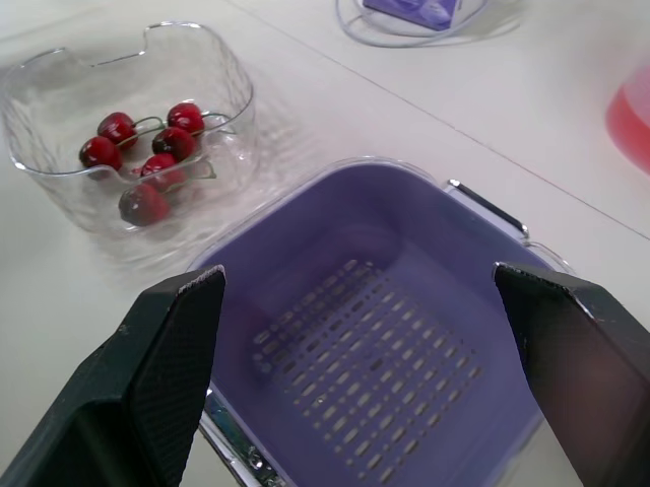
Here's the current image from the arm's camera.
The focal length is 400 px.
**Judging by the image, how wide do you think the red cherry located at (184,116) is? Give it in metres. Answer in a sentence.**
For the red cherry located at (184,116), the width is 0.028 m.

**Report the depth value at the red cherry located at (184,116). Give it in metres. Answer in a sentence.**
In this image, the depth of the red cherry located at (184,116) is roughly 0.328 m.

